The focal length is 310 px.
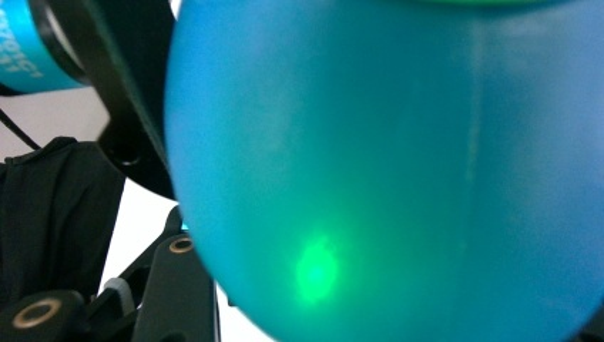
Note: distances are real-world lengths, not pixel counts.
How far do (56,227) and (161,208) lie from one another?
0.170 meters

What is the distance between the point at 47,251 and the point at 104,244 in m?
0.050

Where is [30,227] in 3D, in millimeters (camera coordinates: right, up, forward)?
(-270, -55, 306)

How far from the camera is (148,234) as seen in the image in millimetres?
224

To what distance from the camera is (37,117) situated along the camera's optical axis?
0.991 meters

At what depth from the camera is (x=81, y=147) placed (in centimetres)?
35.7

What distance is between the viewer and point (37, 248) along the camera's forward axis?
303 millimetres

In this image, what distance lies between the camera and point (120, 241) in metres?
0.221

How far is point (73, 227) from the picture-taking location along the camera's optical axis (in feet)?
1.050

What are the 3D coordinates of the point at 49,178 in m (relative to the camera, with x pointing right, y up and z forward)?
(-0.270, -0.008, 0.328)

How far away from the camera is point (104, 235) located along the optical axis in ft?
1.069

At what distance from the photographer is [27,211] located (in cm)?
31.1

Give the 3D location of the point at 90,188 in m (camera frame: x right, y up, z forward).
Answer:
(-0.228, -0.018, 0.333)

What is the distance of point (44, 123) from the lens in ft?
3.216
